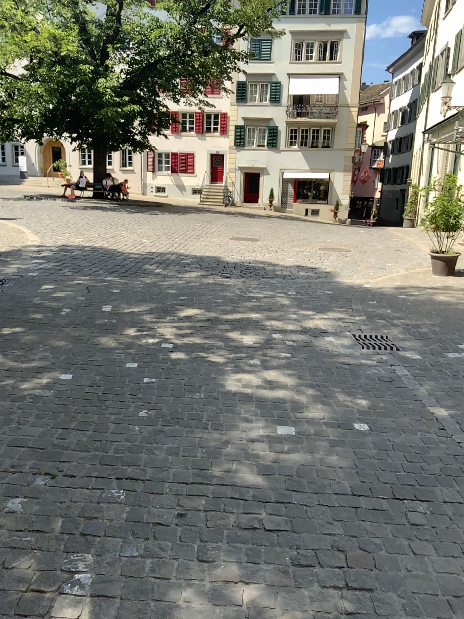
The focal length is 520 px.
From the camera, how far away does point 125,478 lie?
2.45m

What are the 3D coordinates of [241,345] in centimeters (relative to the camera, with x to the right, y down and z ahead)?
(8, 35, 469)

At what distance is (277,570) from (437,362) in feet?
10.0

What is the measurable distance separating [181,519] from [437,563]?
1.04 metres

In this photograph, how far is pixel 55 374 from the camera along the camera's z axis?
3.67m

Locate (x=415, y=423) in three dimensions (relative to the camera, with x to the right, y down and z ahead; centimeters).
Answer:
(116, 73, 328)

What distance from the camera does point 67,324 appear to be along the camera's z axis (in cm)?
489

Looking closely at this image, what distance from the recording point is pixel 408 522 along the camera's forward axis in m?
2.26

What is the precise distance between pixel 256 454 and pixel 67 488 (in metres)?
0.97

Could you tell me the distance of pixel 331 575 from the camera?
6.27 feet

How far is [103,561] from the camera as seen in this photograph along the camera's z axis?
1.91 meters

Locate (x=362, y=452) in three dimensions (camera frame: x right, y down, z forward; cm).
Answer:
(72, 80, 286)

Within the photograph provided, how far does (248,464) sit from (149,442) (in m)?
0.56

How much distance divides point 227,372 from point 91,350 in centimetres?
115

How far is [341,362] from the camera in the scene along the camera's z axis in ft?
14.4

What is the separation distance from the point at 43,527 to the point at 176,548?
21.7 inches

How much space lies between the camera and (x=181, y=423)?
3.08 metres

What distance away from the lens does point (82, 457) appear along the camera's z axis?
2615 millimetres
